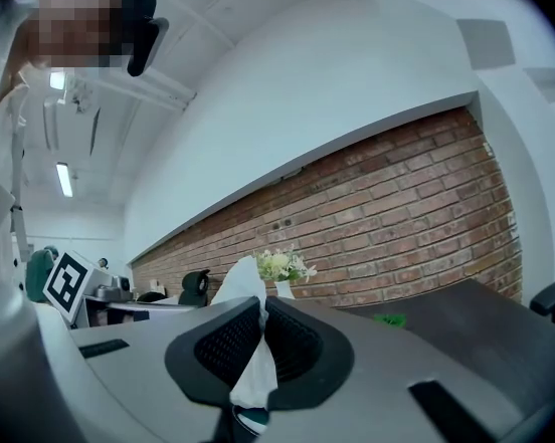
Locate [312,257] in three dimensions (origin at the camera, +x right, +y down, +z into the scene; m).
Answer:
(0.162, 0.168, 0.692)

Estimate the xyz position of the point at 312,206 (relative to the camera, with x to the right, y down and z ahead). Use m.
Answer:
(0.163, -0.071, 0.709)

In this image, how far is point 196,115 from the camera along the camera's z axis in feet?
3.753

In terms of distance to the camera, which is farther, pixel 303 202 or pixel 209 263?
pixel 209 263

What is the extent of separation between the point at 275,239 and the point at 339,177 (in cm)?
43.6

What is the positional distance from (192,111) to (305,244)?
1651 mm

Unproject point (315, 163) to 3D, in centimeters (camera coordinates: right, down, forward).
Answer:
(18.6, -28.4, 71.1)

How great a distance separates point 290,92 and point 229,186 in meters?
0.596

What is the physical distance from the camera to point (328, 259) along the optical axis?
65.5cm

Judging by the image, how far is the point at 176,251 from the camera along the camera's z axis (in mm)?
1389

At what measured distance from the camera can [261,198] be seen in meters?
0.858

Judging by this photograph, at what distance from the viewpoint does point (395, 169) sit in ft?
1.740

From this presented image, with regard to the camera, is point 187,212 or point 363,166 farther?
point 187,212

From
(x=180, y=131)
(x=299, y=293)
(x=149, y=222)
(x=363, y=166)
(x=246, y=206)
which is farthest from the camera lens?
(x=149, y=222)

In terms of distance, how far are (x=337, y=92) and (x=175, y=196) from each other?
1.387 metres

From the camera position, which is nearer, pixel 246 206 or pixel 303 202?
pixel 303 202

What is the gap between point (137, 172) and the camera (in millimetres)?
2346

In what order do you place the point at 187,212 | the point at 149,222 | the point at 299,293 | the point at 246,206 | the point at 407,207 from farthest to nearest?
1. the point at 149,222
2. the point at 187,212
3. the point at 246,206
4. the point at 299,293
5. the point at 407,207

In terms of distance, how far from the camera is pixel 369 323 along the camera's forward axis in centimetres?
6.4

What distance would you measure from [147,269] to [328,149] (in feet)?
9.884

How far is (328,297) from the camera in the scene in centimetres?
63.6

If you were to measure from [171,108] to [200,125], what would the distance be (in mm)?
708

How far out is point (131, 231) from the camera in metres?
2.300
